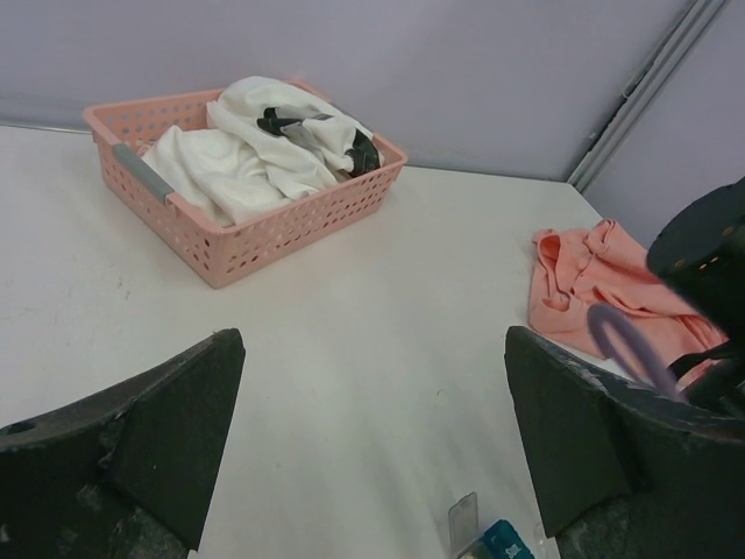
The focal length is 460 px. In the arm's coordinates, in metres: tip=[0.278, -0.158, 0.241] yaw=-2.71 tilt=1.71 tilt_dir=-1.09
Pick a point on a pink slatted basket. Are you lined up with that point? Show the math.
Pink slatted basket: pixel (224, 255)
Spot straight below the gripper: (265, 556)
Offset right in the image ≈ -0.083 m
Offset up in the image ≈ 0.215 m
Image right, in the arm's axes = (cos(yaw), sin(yaw)) = (cos(-2.71), sin(-2.71)) = (-0.908, -0.418)
Image up, in the arm's axes = (-sin(yaw), cos(yaw)) = (0.418, -0.908)
Move = offset right × image right + offset up × image up = -0.083 × (-0.908, -0.418) + 0.215 × (0.418, -0.908) = (0.165, -0.161) m
Goal = tip + move = (0.278, -0.158) + (0.165, -0.161) = (0.443, -0.319) m
Length of the move = √(0.165² + (-0.161)²) = 0.231 m
Lined up (within 0.02 m)? 0.231 ≥ 0.02, so no
